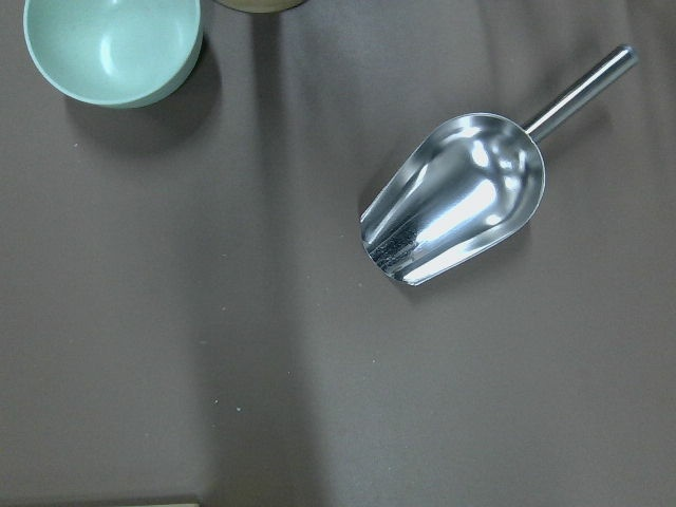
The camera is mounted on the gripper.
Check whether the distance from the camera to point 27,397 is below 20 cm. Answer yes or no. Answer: no
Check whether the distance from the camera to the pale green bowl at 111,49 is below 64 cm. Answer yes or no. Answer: yes
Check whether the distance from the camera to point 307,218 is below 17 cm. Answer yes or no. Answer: no
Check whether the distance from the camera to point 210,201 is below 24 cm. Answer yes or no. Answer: no
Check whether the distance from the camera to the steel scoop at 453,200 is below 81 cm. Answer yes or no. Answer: yes
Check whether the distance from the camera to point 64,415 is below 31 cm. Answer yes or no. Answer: no
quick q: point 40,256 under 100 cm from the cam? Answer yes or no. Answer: yes
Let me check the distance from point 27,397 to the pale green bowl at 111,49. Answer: 30.1 cm
